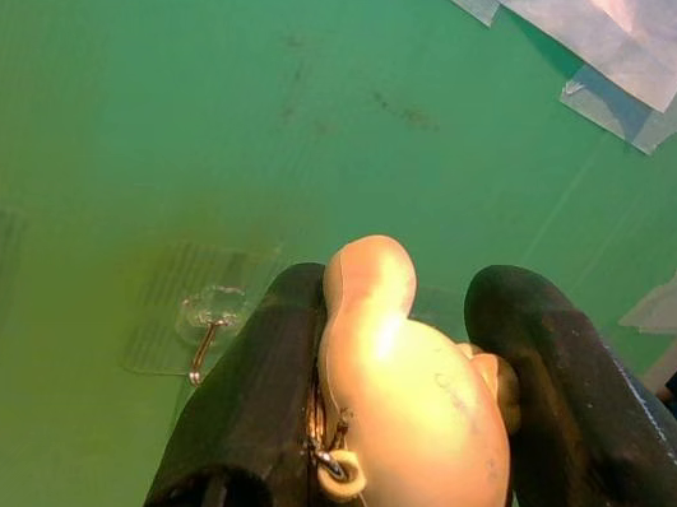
Prompt: Can you measure point <599, 412> to point <371, 449> (centimetres)?
Response: 2.6 centimetres

Prompt: Can you measure point <297, 390> to point <519, 166> (centimetres)?
Response: 18.0 centimetres

Prompt: Can you measure point <580, 94> to point <515, 46> (centimetres)?
Response: 4.4 centimetres

Prompt: Please tell me the depth of point <519, 166> as seen from the camera. Report lengths in centimetres.
Response: 21.2 centimetres

